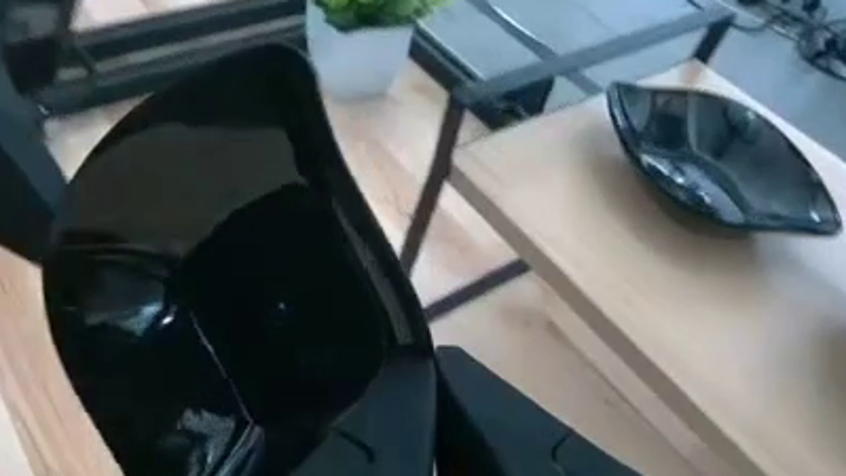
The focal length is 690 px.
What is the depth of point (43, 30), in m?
0.21
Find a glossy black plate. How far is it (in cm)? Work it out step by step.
Position in the image: (711, 153)
Edge pixels: (612, 117), (834, 206)
Apparent size = √((834 - 612)² + (206 - 117)²) = 239 px
Actual size ≈ 9.6 cm
Distance from the camera = focal length × actual size / apparent size = 690 × 9.6 / 239 = 27.7 cm
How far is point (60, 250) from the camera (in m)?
0.14
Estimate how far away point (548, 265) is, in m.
0.28
